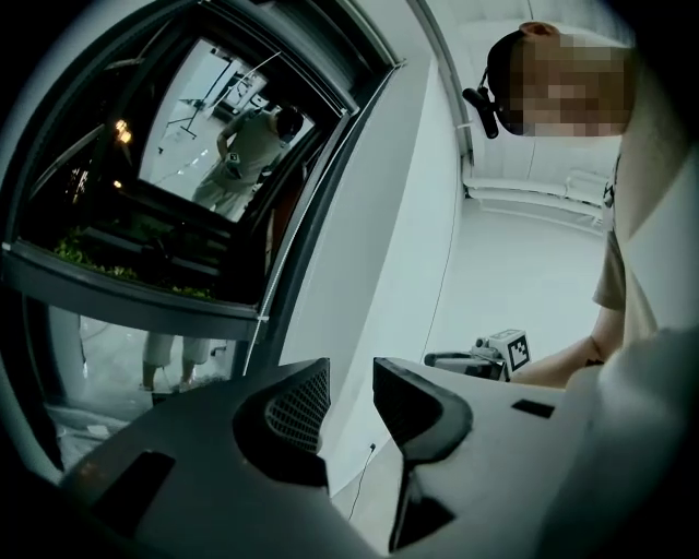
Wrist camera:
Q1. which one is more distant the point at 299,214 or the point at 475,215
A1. The point at 475,215

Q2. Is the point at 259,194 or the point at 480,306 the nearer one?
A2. The point at 259,194

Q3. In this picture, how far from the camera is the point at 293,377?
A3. Roughly 8.3 centimetres

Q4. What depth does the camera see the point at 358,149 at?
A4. Roughly 46.4 centimetres

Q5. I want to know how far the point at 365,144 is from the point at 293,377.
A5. Roughly 62.6 centimetres

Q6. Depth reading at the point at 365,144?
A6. Roughly 45.2 centimetres

